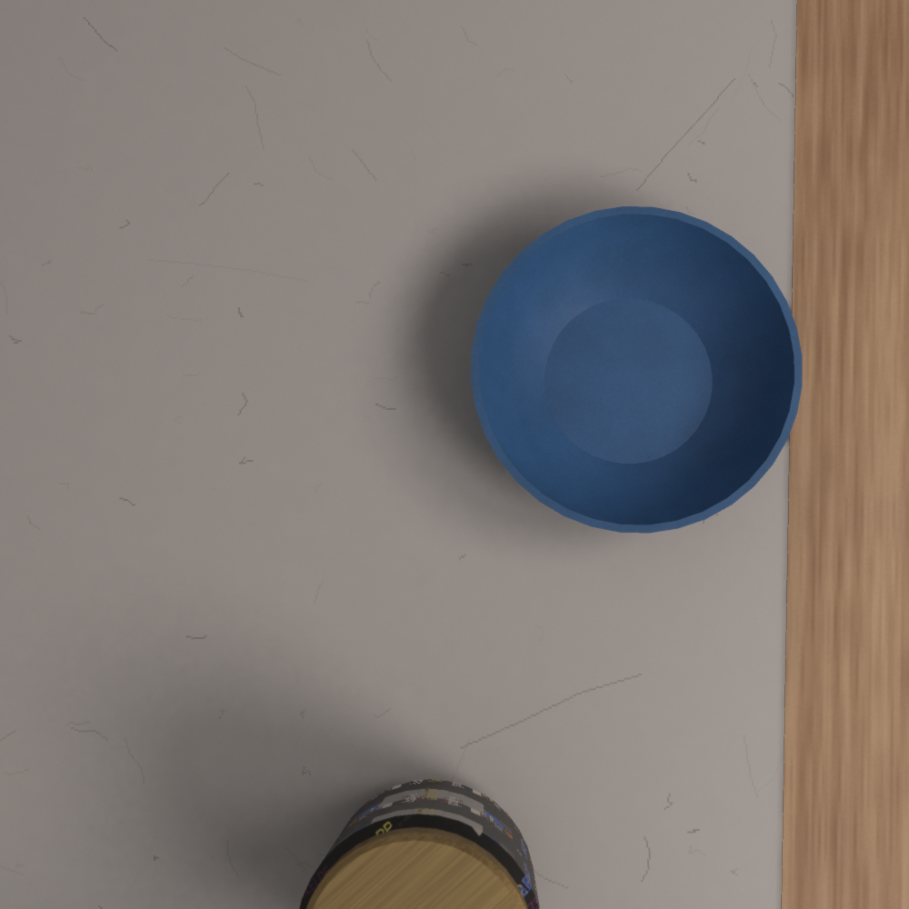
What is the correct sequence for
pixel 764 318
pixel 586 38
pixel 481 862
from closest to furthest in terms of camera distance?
pixel 481 862
pixel 764 318
pixel 586 38

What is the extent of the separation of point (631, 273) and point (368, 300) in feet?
0.35

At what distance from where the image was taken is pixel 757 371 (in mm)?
555

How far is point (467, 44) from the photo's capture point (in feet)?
1.93

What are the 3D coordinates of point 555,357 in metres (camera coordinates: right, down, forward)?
(0.040, -0.039, 0.571)

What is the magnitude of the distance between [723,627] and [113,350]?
0.877 ft

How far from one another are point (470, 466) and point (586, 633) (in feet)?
0.26

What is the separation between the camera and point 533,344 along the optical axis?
22.30 inches

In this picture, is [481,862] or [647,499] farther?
[647,499]

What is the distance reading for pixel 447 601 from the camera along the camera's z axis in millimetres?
566

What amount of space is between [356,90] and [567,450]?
0.17m

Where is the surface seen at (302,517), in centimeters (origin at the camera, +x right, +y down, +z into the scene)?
(-6.1, 2.5, 57.1)

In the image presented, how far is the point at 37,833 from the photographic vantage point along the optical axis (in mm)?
560

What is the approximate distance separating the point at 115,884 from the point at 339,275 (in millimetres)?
255

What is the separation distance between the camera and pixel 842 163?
1.901 feet

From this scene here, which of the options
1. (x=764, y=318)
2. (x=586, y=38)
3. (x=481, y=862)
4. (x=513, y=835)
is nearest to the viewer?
(x=481, y=862)

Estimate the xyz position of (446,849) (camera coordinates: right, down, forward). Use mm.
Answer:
(-2, 121, 439)

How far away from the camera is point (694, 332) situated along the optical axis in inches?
22.46

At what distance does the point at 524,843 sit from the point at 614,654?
8.0 cm

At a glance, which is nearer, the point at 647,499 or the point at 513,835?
the point at 513,835

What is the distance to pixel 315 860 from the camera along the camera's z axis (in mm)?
556

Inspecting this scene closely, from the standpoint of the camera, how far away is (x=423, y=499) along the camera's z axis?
57.0 cm
